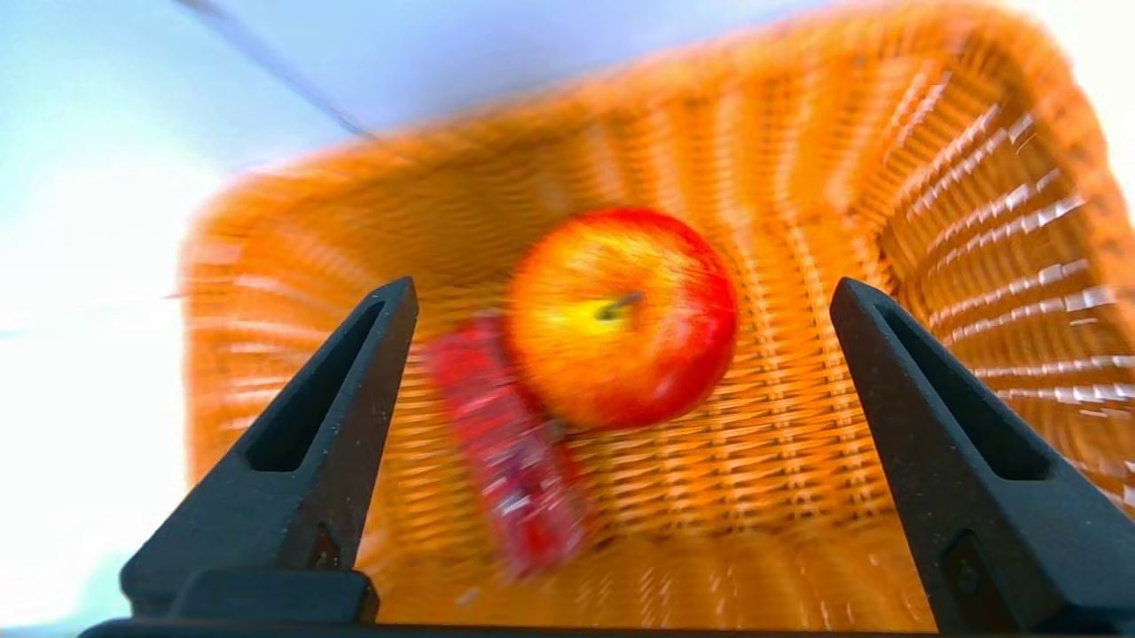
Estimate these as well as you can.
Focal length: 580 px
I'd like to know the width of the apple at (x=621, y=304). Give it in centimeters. 7.6
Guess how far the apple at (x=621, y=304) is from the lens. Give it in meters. 0.183
